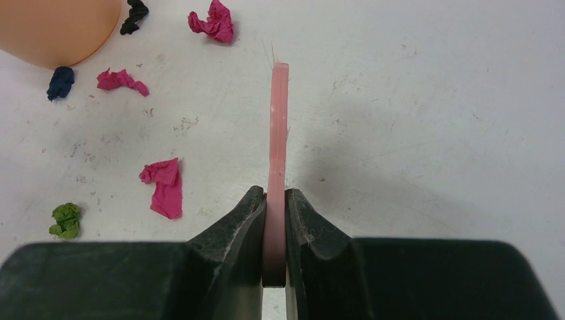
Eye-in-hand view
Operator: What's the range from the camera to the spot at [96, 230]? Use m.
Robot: Its depth is about 0.374 metres.
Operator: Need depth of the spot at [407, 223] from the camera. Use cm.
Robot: 29.0 centimetres from the camera.
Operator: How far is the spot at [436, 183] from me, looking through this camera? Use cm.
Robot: Depth: 29.5 centimetres.
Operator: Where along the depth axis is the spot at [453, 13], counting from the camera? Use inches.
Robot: The depth is 14.1 inches.
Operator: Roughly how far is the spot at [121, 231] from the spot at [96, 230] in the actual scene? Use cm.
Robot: Somewhere around 4.0 centimetres.
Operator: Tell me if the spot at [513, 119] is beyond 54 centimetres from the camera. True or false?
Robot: false
